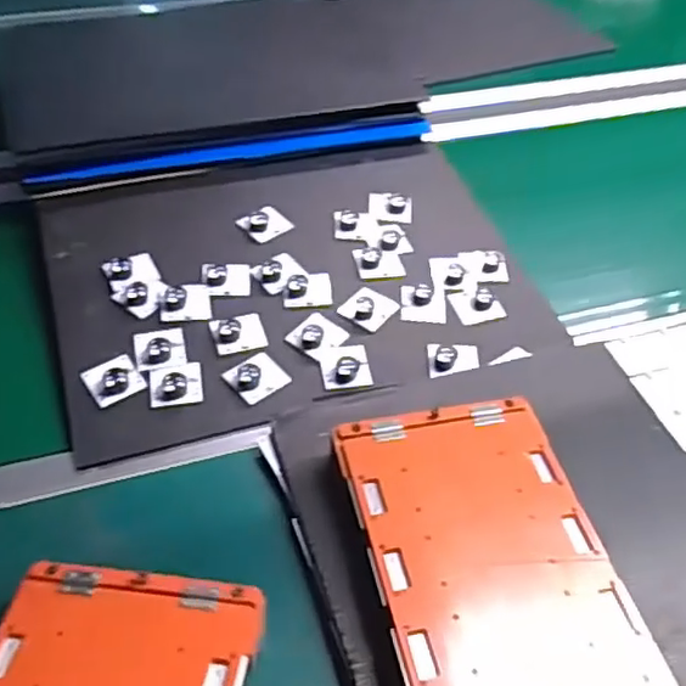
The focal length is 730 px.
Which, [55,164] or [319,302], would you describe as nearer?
[319,302]

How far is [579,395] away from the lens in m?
0.67

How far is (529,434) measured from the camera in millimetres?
586

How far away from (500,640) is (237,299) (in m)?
0.42

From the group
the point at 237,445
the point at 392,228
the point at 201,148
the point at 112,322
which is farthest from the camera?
the point at 201,148

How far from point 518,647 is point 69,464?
0.39 meters

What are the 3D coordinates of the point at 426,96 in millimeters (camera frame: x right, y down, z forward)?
(104, -309, 933)

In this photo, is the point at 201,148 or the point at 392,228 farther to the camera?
the point at 201,148

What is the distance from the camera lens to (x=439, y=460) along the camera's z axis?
564 millimetres

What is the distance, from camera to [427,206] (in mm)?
851

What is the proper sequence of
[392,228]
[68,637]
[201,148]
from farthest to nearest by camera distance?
[201,148] → [392,228] → [68,637]

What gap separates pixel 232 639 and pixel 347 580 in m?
0.10

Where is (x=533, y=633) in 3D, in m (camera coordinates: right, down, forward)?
(0.124, 0.189, 0.472)

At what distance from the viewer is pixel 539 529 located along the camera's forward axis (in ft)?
1.73

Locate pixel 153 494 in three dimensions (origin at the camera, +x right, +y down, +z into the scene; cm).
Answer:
(-15.8, 12.6, 60.8)

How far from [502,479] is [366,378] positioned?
183mm

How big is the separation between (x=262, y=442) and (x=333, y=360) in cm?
11.7

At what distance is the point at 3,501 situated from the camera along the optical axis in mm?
591

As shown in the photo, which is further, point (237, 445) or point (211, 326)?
point (211, 326)

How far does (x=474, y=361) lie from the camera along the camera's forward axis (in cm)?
70.8

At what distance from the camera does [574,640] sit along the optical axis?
468 millimetres

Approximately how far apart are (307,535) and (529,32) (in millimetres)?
1053

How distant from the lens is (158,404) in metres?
0.66
